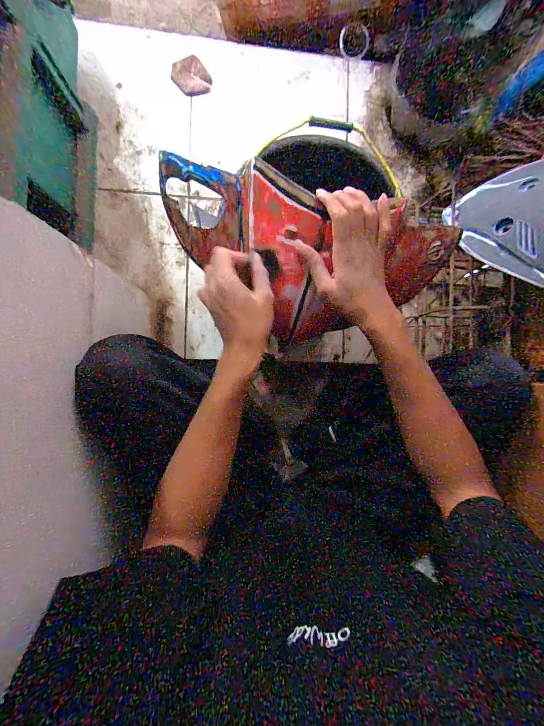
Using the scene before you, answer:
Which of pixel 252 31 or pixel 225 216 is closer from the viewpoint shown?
pixel 225 216

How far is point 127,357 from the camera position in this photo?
365 millimetres

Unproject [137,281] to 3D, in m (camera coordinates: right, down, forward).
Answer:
(-0.314, -0.191, 0.675)

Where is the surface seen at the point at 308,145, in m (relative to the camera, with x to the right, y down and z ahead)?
(0.060, -0.361, 0.479)

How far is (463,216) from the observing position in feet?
1.793

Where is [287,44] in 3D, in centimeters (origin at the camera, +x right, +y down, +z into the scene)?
(3.9, -81.2, 73.7)

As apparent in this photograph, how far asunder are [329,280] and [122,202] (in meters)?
0.616

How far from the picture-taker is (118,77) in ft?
2.287

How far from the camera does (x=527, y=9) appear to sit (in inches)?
22.86

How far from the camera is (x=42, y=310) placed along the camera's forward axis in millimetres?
288

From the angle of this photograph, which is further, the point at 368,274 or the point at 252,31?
the point at 252,31

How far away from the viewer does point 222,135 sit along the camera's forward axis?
0.713 meters

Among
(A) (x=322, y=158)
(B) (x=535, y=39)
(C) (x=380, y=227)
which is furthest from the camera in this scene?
(B) (x=535, y=39)

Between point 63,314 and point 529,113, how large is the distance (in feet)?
3.010

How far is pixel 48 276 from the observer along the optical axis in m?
0.297

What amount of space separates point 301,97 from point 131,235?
0.550 meters

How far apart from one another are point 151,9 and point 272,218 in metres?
1.079

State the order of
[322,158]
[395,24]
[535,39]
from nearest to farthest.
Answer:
[322,158] → [535,39] → [395,24]

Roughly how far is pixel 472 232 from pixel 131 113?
81.6cm

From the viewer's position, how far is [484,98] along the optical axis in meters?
0.652

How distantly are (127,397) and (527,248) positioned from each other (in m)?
0.633

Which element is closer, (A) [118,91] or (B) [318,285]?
(B) [318,285]

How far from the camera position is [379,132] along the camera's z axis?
776 mm
